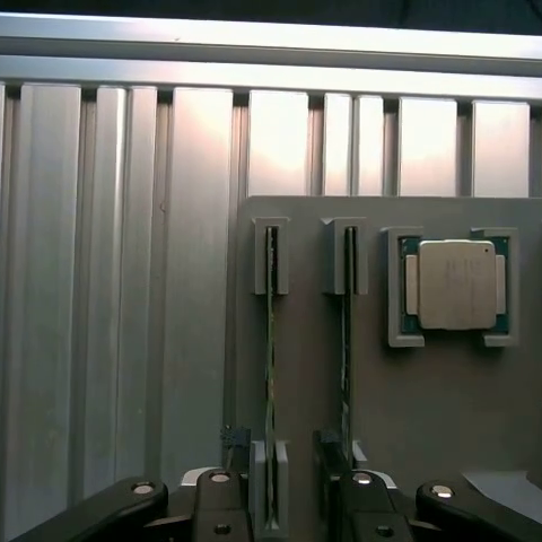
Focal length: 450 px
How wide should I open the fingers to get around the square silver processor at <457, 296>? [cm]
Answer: 4.4 cm
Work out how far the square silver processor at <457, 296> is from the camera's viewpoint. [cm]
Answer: 21.2 cm
